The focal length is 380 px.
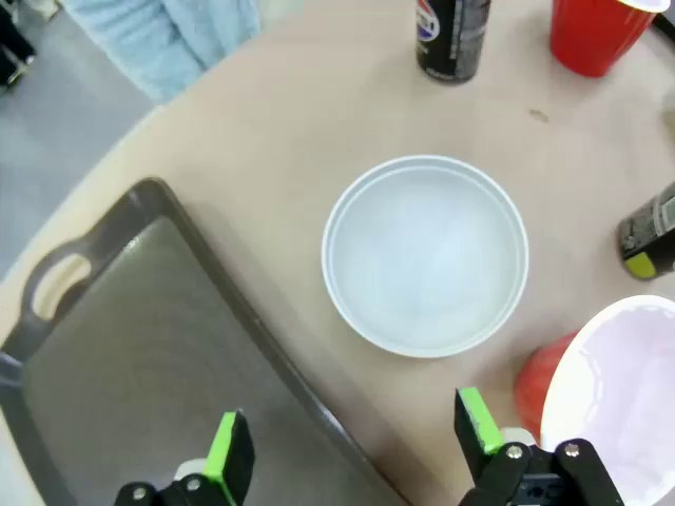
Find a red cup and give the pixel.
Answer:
[621,390]

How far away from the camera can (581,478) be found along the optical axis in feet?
0.231

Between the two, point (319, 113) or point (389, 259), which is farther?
point (319, 113)

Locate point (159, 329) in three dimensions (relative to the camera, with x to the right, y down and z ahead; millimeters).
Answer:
(-131, 52, 260)

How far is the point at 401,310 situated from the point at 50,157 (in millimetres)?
1875

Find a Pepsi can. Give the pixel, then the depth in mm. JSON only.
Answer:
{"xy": [452, 38], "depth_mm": 221}

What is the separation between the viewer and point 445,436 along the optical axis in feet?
0.709

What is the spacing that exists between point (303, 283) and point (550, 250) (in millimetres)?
169

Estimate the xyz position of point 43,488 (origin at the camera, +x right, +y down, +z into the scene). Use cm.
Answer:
(-28.2, 22.1, 23.8)

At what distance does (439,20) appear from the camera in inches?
8.15

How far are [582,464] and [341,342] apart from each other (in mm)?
177

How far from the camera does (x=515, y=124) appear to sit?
255 mm

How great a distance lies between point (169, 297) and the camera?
26.4 cm

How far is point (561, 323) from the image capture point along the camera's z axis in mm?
219

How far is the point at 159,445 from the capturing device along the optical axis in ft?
0.786

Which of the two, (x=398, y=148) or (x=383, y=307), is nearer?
(x=383, y=307)

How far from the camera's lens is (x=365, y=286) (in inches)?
9.53

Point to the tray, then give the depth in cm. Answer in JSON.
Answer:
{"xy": [128, 368], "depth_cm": 25.7}

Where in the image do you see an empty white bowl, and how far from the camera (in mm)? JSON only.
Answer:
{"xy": [426, 254], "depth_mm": 243}

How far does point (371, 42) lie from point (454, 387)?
0.278 metres
